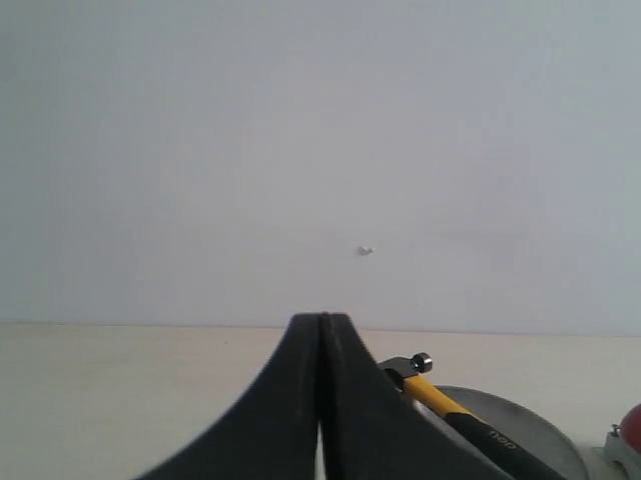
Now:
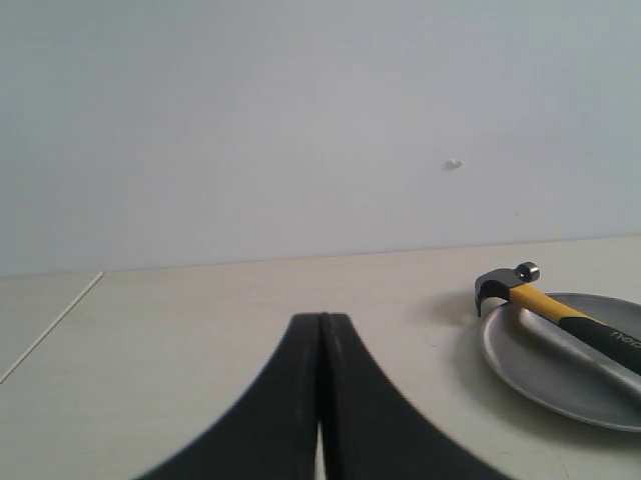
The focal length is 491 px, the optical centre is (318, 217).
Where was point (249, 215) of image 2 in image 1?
[159, 277]
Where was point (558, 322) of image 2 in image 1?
[444, 417]
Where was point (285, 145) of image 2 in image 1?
[208, 212]
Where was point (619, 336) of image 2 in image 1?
[495, 435]
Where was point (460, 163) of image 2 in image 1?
[371, 250]
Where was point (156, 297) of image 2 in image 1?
[41, 356]
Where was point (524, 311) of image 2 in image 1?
[416, 402]
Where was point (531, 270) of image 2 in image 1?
[425, 361]
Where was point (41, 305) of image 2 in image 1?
out of view
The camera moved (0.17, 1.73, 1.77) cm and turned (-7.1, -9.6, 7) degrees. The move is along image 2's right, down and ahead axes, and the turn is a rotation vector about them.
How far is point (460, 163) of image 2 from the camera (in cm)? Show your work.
Same point in image 1: (371, 250)
Lens distortion: small
With the camera's turn undone = (371, 250) rotated by (7.1, 9.6, -7) degrees = (457, 177)
Parallax in y = 177 − 163 = 14 px
Pixels from centre = 177 − 217 = -40 px
Depth = (focal length × move down − pixels from centre × move ahead) ÷ parallax = (491 × 1.73 − (-40) × 1.77) ÷ 14 = (849.43 − (-70.8)) ÷ 14 = 920.23 ÷ 14 = 65.7 cm
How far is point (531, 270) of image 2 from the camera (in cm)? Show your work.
Same point in image 1: (425, 361)
Lens distortion: small
With the camera's turn undone = (425, 361) rotated by (7.1, 9.6, -7) degrees = (525, 283)
Parallax in y = 283 − 270 = 13 px
Pixels from centre = 283 − 217 = 66 px
Depth = (focal length × move down − pixels from centre × move ahead) ÷ parallax = (491 × 1.73 − 66 × 1.77) ÷ 13 = (849.43 − 116.82) ÷ 13 = 732.61 ÷ 13 = 56.4 cm
